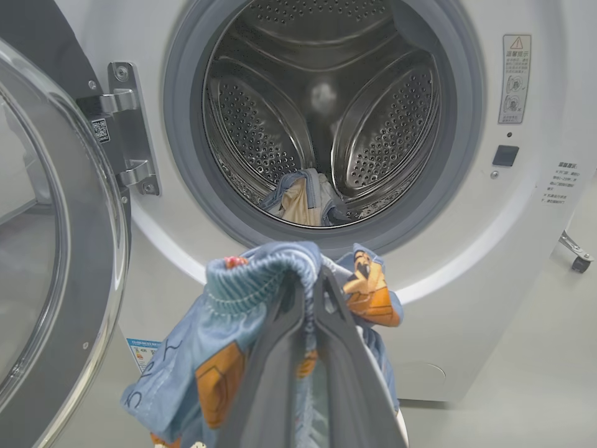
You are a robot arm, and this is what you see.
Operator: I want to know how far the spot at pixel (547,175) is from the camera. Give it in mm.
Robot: roughly 293 millimeters
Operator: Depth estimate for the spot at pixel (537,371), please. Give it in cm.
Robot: roughly 64.2 centimeters
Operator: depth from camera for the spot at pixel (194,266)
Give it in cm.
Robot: roughly 39.4 centimeters
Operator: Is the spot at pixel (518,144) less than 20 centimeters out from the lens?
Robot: no
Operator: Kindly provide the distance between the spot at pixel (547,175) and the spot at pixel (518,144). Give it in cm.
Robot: roughly 4.4 centimeters
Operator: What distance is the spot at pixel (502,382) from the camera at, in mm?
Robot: roughly 611 millimeters
